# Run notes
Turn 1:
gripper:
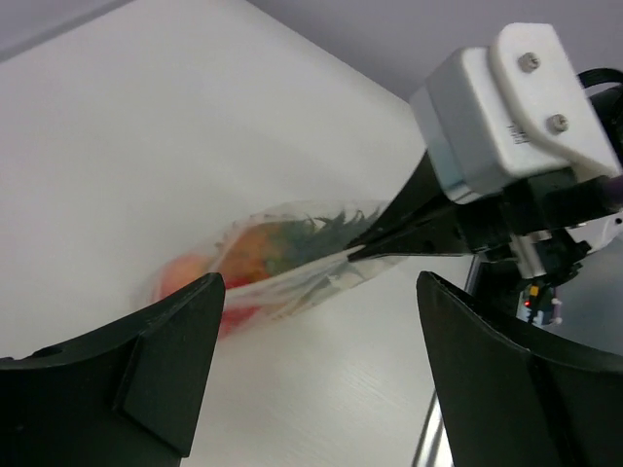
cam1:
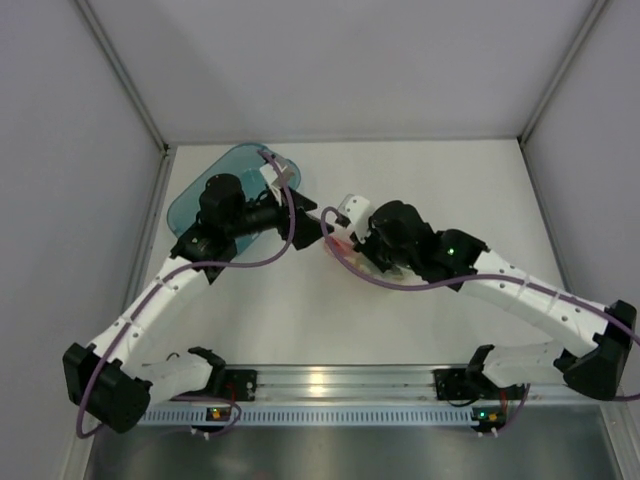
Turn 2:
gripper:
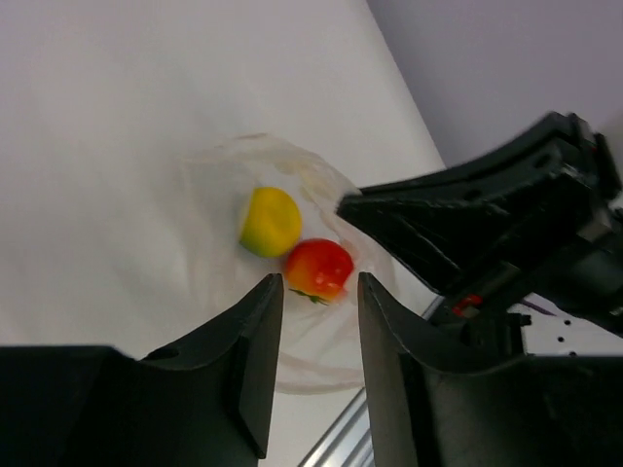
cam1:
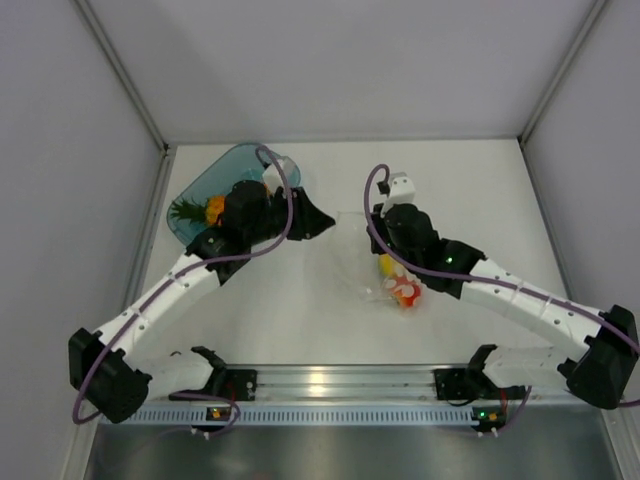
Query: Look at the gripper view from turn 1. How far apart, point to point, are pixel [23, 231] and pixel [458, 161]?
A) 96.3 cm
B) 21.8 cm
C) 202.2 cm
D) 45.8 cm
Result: D
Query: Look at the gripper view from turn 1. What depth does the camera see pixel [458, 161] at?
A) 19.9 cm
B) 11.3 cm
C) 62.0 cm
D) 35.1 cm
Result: B
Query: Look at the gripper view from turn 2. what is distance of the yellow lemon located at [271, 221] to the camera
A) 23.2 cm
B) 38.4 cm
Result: B
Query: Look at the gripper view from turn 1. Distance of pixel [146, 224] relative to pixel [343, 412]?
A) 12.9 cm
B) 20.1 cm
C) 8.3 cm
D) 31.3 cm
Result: D
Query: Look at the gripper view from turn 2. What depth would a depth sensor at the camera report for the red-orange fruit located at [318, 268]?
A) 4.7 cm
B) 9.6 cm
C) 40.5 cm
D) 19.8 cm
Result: C
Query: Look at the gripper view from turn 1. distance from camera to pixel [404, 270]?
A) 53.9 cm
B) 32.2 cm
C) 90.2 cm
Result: A
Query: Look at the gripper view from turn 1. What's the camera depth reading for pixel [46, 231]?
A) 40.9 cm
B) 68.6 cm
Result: A
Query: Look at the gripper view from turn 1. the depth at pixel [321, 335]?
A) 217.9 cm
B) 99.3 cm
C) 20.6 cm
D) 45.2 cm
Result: D
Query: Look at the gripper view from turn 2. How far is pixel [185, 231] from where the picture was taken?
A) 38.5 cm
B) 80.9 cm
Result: A
